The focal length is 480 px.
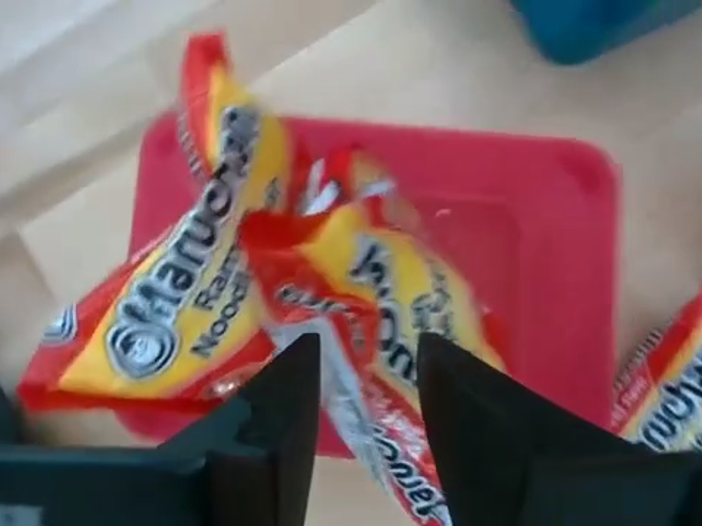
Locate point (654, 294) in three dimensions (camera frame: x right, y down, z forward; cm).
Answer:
(15.6, 1.6, 25.2)

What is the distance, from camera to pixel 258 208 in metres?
0.161

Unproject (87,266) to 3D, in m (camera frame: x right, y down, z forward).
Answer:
(-0.136, 0.002, 0.235)

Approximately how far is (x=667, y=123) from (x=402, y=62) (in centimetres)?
14.5

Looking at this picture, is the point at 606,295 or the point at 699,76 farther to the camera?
the point at 699,76

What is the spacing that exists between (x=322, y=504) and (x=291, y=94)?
0.211m

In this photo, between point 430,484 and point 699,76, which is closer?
point 430,484

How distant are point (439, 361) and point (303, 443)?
0.098ft

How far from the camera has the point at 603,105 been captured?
10.26 inches

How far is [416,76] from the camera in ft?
0.840

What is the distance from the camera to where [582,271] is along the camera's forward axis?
0.666 ft

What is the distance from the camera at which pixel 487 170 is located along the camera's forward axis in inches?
8.66

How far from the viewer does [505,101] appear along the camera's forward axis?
0.258 m

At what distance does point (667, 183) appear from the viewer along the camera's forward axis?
258 mm

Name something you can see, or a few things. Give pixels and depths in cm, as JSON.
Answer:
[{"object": "pink bin", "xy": [553, 249], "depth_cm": 22.6}]

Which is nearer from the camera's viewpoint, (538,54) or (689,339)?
(689,339)

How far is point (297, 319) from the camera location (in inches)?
4.96

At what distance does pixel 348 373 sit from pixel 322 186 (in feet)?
0.258
